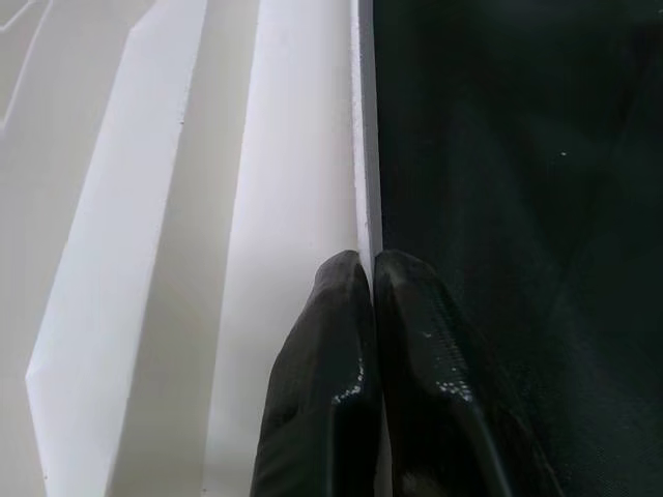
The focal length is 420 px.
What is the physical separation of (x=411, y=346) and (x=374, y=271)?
0.068 ft

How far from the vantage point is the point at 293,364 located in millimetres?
65

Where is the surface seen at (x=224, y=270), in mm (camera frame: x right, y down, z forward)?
(-42, 8, 160)

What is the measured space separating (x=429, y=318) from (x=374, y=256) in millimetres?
25

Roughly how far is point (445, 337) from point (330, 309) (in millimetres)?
18

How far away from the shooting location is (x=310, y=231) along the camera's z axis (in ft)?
0.502

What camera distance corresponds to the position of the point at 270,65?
0.201 meters

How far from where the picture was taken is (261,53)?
0.675 ft

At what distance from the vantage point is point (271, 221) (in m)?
0.163

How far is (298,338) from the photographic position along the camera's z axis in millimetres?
68

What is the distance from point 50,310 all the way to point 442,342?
0.634ft

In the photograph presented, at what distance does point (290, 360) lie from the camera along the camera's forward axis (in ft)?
0.216

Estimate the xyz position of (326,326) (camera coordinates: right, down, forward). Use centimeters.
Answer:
(-0.1, 1.1, 6.2)

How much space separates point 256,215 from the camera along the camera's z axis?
167mm

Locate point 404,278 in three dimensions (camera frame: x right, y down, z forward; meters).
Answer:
(0.012, 0.005, 0.075)

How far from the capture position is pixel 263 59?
204 millimetres
